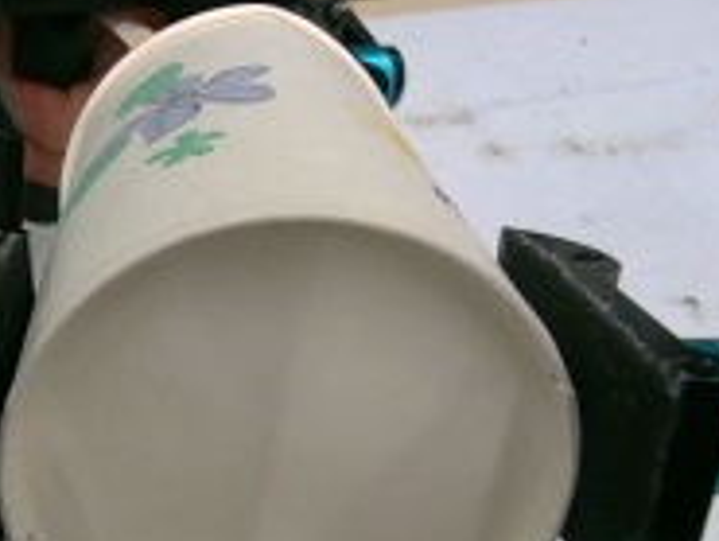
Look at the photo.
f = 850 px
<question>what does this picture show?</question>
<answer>a close-up of a cream floral cup between black gripper jaws, over a whitish, smudged surface.</answer>
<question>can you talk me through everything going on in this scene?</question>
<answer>a pale cup with purple and green flower art on its side is up close to the camera, with its round end facing us. dark gripper jaws sit on either side of it. behind it there's a whitish surface with some dirty marks, plus some dark and shiny blue parts near the top.</answer>
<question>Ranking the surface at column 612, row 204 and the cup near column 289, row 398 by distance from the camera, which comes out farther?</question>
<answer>The surface at column 612, row 204.</answer>
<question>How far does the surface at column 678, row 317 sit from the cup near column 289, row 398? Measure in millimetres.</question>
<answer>288 millimetres.</answer>
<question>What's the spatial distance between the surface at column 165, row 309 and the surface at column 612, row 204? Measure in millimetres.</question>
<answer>353 millimetres.</answer>
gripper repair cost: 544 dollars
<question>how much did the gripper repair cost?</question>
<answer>544 dollars</answer>
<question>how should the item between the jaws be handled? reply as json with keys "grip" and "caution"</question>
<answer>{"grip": "hold it gently around the sides with light, even pressure", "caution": "squeezing too hard could crush or dent the thin wall"}</answer>
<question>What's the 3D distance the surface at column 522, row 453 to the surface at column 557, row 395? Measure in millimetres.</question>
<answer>6 millimetres.</answer>
